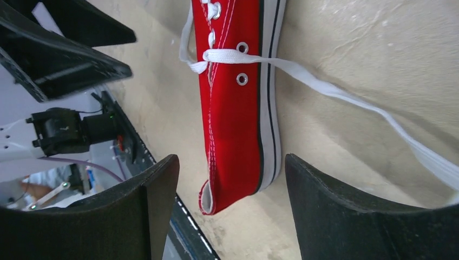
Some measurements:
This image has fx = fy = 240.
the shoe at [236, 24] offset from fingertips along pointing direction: 2.6 in.
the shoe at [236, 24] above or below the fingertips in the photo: Above.
